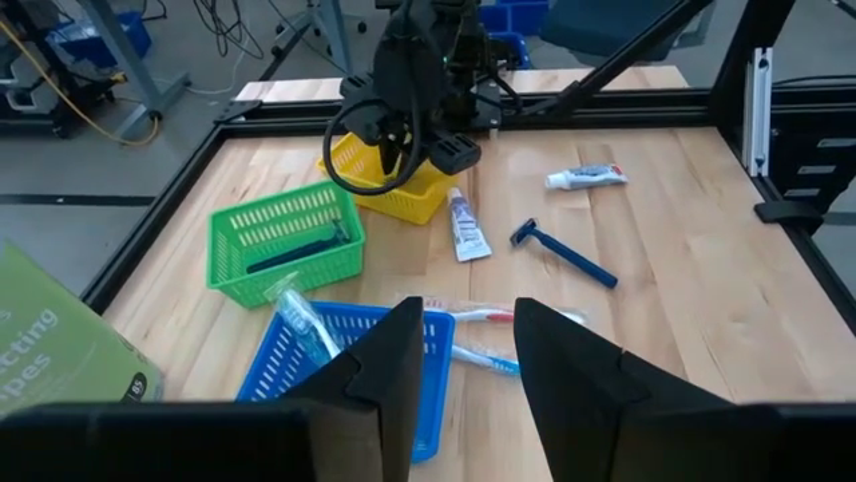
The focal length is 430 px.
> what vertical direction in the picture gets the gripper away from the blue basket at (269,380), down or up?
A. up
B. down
A.
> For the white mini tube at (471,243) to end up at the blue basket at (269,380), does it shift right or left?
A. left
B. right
A.
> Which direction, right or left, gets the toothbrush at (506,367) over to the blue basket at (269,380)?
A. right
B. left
B.
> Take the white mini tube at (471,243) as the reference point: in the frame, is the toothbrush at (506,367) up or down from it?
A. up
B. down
B.
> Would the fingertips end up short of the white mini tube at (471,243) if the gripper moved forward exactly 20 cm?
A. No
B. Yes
B.
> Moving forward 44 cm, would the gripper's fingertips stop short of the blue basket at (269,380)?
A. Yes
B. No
B.
